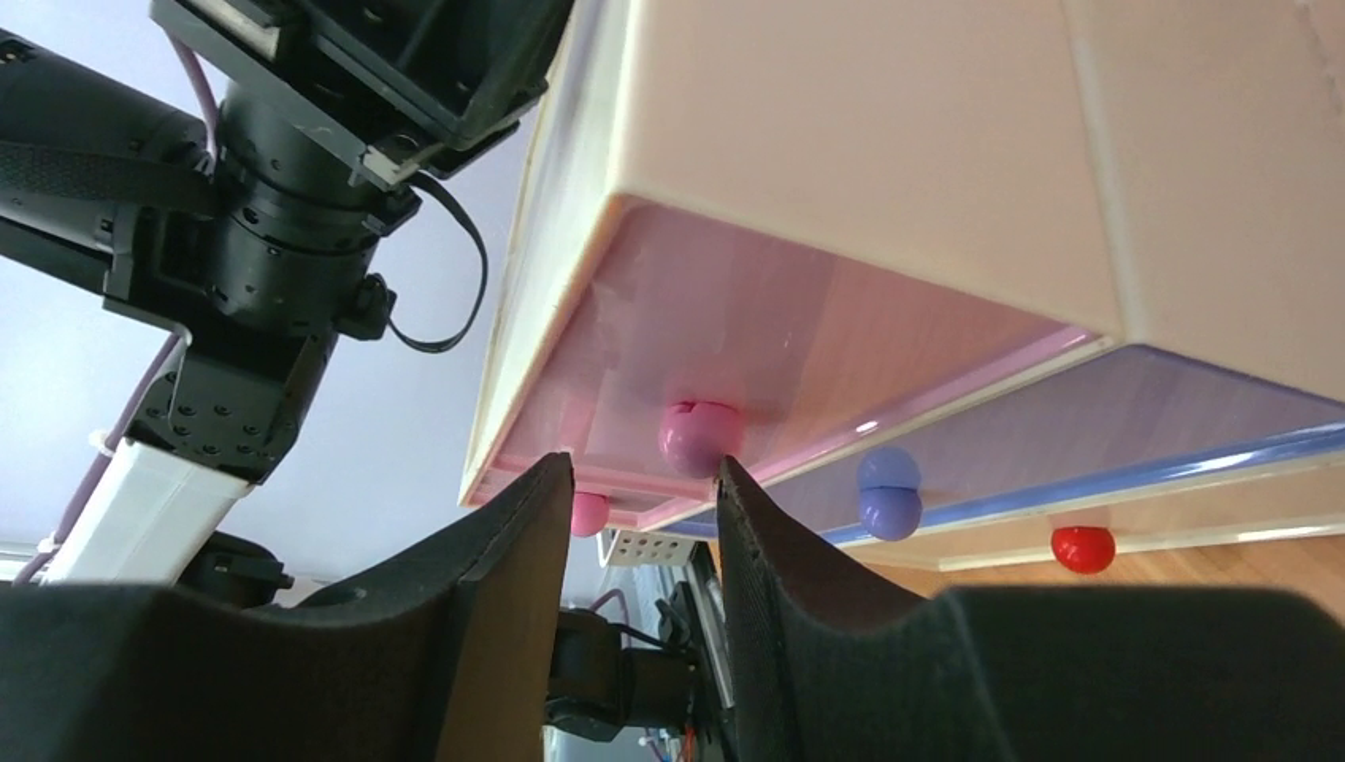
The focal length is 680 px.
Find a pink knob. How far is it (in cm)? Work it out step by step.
Pixel: (703, 429)
Edges: (659, 434), (741, 446)
Apparent size = sqrt((741 - 659)^2 + (446 - 434)^2) = 83 px
Physical size ≈ 1.8 cm
Distance = focal length * physical size / apparent size = 680 * 1.8 / 83 = 14.7 cm
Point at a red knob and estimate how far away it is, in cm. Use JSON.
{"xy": [1080, 543], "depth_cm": 22.6}
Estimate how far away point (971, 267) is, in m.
0.090
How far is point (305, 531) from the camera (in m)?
0.821
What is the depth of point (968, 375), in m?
0.117
